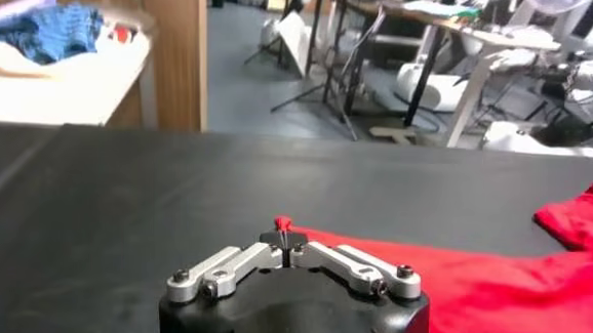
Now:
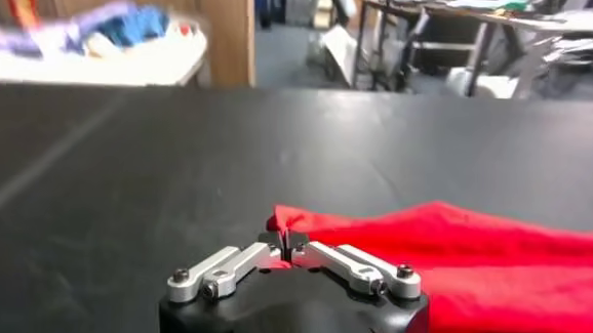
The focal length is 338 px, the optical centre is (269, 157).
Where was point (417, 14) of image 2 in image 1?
[374, 13]
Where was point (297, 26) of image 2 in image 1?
[250, 6]
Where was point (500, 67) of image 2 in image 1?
[445, 66]
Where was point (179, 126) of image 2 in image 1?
[107, 214]
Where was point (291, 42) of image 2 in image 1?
[244, 25]
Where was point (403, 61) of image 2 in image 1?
[358, 61]
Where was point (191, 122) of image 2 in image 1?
[124, 204]
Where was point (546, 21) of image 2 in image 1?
[494, 33]
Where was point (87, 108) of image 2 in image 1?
out of view
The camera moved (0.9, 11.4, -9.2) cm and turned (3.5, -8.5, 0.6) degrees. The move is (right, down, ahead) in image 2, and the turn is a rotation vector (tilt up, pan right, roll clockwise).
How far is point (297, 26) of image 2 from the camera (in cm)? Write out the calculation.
Match in image 1: (250, 6)
Lens distortion: small
Without the rotation = (250, 6) rotated by (-3.5, 8.5, -0.6) degrees = (299, 30)
Disparity in y = 30 − 26 = 4 px, too small to triangulate
Depth ≈ 583.1 cm
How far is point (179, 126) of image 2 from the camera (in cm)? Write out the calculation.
Match in image 1: (107, 214)
Lens distortion: small
Without the rotation = (107, 214) rotated by (-3.5, 8.5, -0.6) degrees = (164, 233)
Disparity in y = 233 − 126 = 107 px
Pixels from centre = 233 − 157 = 76 px
Depth = (focal length × move down − pixels from centre × move ahead) ÷ disparity = (338 × 11.4 − 76 × (-9.2)) ÷ 107 = (3853.2 − (-699.2)) ÷ 107 = 4552.4 ÷ 107 = 42.5 cm
